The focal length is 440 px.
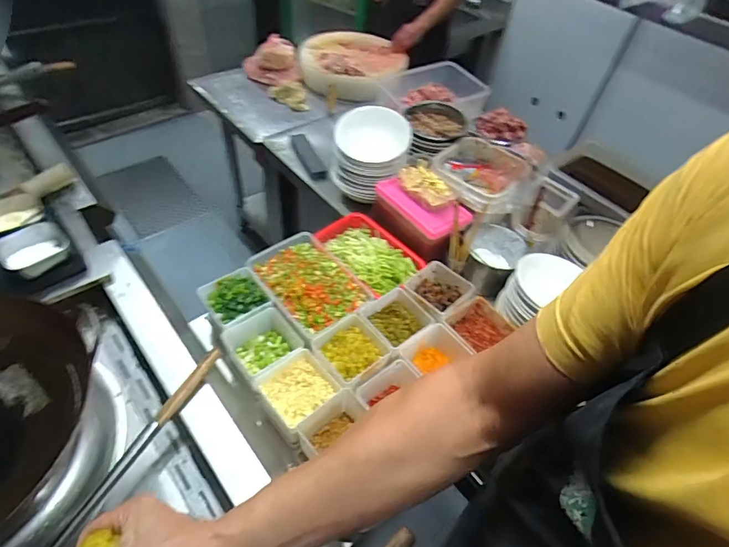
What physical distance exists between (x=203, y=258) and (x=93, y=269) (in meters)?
1.335

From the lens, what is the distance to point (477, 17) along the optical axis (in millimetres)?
2271

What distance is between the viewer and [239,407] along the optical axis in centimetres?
78.9

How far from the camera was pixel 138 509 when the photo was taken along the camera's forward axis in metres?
0.379

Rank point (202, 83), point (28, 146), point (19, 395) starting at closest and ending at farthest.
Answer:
point (19, 395), point (28, 146), point (202, 83)

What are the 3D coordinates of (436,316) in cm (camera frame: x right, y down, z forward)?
(14.5, 8.6, 87.8)

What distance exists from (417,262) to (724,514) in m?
0.835

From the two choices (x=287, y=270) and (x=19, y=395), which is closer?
(x=19, y=395)

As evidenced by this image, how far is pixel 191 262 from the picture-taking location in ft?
7.105

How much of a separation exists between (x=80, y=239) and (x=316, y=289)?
19.49 inches

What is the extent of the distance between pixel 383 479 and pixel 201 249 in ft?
6.555

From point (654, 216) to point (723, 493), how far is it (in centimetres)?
17.2

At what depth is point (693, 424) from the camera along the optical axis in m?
0.239

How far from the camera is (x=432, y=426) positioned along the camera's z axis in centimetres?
38.7

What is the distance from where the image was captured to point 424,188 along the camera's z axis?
1.013m

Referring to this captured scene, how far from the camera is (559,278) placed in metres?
0.943

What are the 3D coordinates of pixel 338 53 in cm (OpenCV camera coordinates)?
(-9.9, -83.8, 166.5)

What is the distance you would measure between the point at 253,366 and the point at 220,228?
147.8 cm

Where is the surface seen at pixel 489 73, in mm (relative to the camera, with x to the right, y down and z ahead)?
(698, -1118, 2448)

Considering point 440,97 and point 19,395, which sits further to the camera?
point 440,97

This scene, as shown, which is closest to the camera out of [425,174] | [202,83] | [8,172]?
[425,174]

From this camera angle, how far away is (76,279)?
33.99 inches

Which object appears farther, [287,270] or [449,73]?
[449,73]
